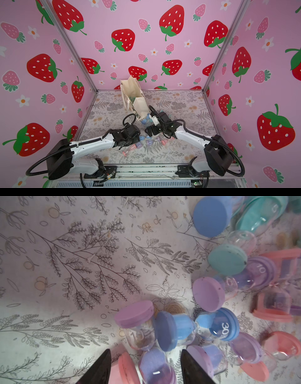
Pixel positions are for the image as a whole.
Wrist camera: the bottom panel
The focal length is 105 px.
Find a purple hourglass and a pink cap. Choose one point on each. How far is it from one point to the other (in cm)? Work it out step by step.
Purple hourglass: at (154, 366), depth ~ 11.8 cm
Pink cap: at (126, 366), depth ~ 11.8 cm
Offset across the image ~ 3.2 cm
Depth offset = 11.8 - 11.8 = 0.0 cm
Total distance = sqrt(offset across the image**2 + depth offset**2) = sqrt(3.2**2 + 0.0**2) = 3.2 cm
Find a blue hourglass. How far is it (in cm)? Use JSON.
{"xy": [182, 324], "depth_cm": 11.9}
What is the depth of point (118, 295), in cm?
12.8
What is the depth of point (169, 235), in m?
0.14
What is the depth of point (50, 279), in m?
0.11
